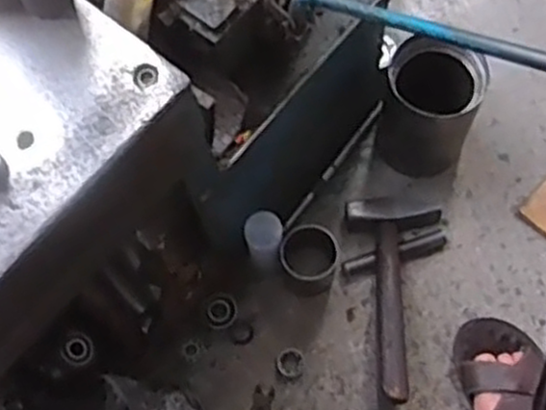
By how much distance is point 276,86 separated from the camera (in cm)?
79.5

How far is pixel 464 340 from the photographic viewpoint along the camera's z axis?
927 mm

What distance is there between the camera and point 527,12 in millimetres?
1127

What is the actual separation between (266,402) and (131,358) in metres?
0.174

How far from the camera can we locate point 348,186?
1030 millimetres

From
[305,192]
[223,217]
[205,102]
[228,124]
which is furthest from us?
[305,192]

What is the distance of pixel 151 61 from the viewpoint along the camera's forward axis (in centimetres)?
59.8

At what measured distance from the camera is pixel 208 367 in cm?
93.8

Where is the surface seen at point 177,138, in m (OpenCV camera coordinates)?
(-0.079, -0.055, 0.629)

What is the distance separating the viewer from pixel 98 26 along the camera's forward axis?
61.7 cm

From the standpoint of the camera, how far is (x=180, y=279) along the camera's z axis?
882 mm

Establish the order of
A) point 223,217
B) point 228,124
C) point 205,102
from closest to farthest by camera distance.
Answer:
point 205,102 < point 228,124 < point 223,217

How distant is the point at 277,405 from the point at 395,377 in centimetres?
16.1

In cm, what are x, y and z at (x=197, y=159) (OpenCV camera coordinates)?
(-6.9, -4.2, 70.2)

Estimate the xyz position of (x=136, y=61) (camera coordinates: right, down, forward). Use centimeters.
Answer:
(-10.7, -11.2, 60.1)

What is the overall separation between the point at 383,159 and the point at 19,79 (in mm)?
565

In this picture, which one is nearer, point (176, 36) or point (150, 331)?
point (176, 36)

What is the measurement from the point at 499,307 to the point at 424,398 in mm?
157

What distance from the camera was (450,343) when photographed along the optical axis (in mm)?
936

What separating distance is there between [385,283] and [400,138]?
0.212 meters

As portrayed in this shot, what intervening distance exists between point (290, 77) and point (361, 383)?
1.286ft

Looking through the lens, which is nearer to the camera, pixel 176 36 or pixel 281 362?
pixel 176 36
